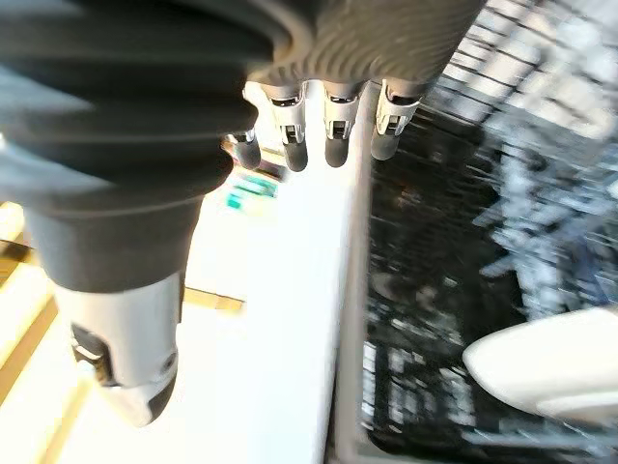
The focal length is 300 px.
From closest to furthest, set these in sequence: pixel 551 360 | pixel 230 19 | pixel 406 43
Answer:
pixel 230 19 < pixel 406 43 < pixel 551 360

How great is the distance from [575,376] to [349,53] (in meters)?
0.211

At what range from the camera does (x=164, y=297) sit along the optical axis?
0.068 meters

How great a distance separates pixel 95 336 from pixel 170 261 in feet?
0.075

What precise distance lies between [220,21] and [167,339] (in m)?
0.067

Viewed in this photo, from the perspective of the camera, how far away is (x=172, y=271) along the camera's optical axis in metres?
0.067

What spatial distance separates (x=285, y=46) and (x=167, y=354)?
0.247 feet

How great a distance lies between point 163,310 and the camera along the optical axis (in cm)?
7.0

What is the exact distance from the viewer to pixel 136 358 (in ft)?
0.233

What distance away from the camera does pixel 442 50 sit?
74 mm

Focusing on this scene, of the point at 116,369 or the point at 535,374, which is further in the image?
the point at 535,374

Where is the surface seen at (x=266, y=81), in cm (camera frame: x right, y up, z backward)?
(-0.8, 4.5, -8.3)

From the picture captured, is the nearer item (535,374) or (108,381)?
(108,381)

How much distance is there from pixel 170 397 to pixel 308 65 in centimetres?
9.4

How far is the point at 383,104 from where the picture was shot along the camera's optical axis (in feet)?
0.445

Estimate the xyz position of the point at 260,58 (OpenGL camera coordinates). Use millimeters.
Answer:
(-6, 35, -56)

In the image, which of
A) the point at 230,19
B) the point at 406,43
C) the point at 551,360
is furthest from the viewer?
the point at 551,360

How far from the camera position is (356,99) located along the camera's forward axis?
0.463 ft

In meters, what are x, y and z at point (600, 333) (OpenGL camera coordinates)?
(0.158, -0.045, -0.156)

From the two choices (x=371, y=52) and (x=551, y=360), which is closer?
(x=371, y=52)

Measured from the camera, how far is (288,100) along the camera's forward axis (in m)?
0.130

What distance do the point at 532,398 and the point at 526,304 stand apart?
0.737 feet

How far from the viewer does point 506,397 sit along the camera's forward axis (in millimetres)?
208
